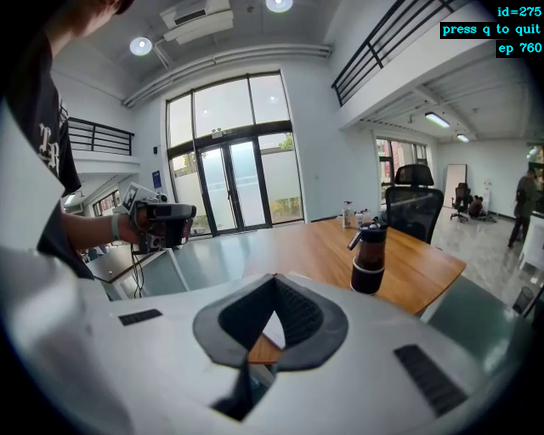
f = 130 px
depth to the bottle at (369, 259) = 0.28 m
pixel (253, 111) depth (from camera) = 2.85 m
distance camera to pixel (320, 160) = 2.89 m
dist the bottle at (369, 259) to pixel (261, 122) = 3.69 m
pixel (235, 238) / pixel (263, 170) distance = 1.88 m
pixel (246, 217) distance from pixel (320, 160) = 2.44 m
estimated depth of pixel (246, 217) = 3.45 m
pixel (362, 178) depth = 2.99 m
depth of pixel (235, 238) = 3.21 m
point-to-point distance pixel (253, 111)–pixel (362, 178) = 3.40 m
